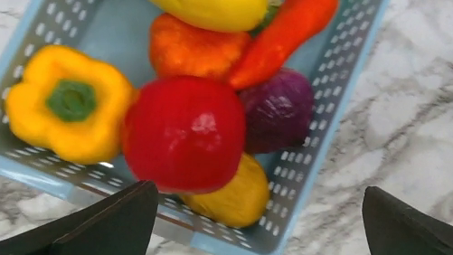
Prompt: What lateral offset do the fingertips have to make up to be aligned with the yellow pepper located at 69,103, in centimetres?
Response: Left by 11.7cm.

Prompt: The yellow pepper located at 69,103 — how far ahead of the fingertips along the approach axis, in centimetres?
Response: 7.8cm.

